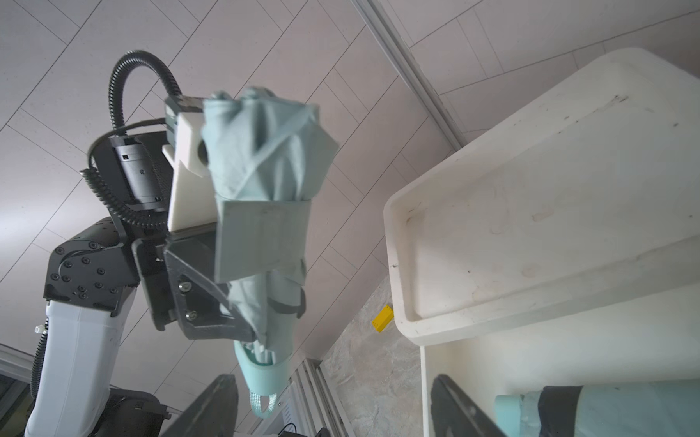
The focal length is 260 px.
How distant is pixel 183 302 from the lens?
7.20 inches

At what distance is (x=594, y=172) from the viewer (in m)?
0.253

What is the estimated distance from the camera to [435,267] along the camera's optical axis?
31.8 cm

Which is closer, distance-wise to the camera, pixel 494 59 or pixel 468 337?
pixel 468 337

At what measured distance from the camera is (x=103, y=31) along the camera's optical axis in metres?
0.478

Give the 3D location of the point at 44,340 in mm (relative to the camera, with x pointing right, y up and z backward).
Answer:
(-306, -114, -233)

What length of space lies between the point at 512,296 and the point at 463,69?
1.690 feet

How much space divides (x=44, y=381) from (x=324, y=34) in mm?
703

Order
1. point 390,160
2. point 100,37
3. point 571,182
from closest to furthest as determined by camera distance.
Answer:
point 571,182, point 100,37, point 390,160

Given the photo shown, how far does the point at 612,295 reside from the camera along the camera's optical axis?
19.0 cm

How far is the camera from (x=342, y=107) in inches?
25.84

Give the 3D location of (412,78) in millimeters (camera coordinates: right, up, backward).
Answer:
(149, 318, -676)

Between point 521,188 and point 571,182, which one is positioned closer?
point 571,182

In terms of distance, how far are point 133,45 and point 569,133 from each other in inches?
28.26

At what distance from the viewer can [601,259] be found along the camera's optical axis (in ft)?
0.692

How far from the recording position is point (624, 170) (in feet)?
0.778

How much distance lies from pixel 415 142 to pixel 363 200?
0.203m

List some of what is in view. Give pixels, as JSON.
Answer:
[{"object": "held umbrella", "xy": [264, 215]}]
